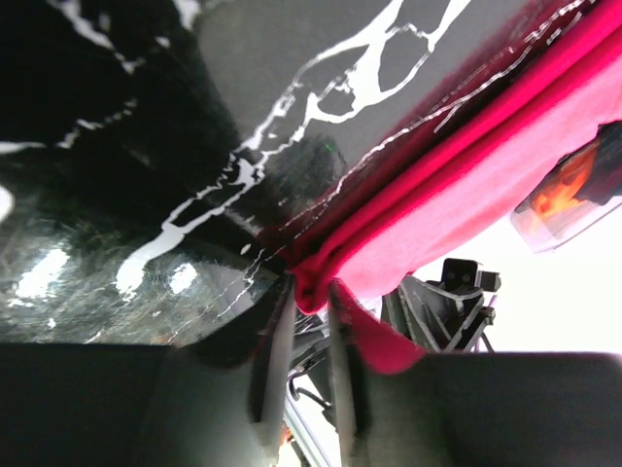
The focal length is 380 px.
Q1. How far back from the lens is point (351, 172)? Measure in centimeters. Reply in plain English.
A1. The estimated depth of point (351, 172) from the camera is 10.6 centimeters.

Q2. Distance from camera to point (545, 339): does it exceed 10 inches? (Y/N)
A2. Y

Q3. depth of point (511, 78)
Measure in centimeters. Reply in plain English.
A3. From where the picture was taken, point (511, 78) is about 12.1 centimeters away.

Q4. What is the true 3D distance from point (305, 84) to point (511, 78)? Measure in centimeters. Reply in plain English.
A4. A string stretched from point (305, 84) to point (511, 78) would measure 9.1 centimeters.

